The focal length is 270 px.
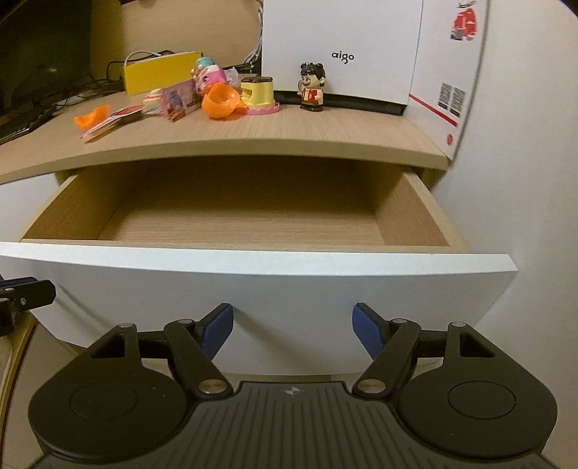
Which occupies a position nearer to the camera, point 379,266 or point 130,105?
point 379,266

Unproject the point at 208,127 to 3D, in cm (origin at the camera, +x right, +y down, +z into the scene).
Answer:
(-9.0, -13.0, 27.1)

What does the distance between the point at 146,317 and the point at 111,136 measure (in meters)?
0.258

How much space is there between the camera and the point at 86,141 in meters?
0.266

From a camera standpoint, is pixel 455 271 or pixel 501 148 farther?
pixel 501 148

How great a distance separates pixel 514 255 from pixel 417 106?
25.5 centimetres

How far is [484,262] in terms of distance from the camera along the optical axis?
138 millimetres

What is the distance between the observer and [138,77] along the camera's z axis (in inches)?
19.20

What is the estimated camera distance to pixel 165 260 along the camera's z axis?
0.124 metres

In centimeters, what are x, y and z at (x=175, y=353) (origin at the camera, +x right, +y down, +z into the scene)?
(-3.3, 3.1, 6.8)

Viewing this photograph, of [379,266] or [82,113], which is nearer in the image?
[379,266]

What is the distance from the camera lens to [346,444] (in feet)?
0.126

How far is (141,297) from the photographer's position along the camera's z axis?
134 millimetres

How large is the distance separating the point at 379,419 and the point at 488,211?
235 millimetres

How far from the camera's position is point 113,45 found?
0.575 m

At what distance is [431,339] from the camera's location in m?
0.077

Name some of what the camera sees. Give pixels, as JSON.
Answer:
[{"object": "drawer", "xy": [238, 224]}]

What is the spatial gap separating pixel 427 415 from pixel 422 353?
3.8cm
